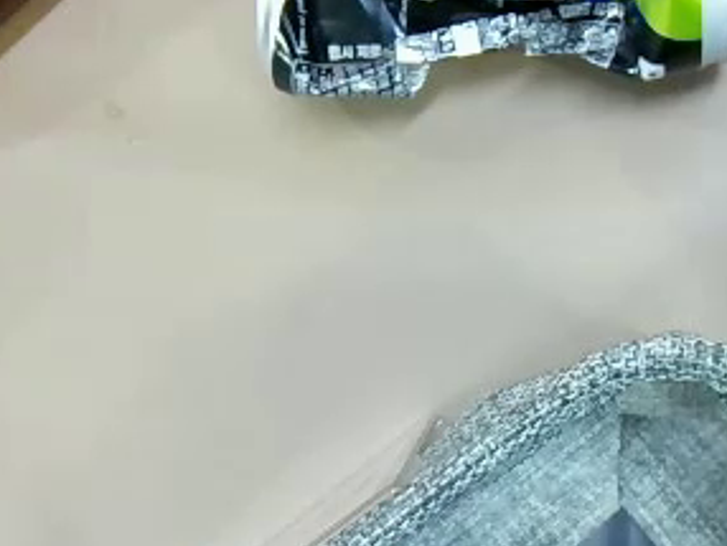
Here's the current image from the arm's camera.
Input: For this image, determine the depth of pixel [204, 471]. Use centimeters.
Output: 26.2 centimeters.
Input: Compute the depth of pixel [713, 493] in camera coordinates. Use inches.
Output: 8.0 inches.
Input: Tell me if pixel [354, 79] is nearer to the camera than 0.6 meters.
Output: Yes.
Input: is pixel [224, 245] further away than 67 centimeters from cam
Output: No.
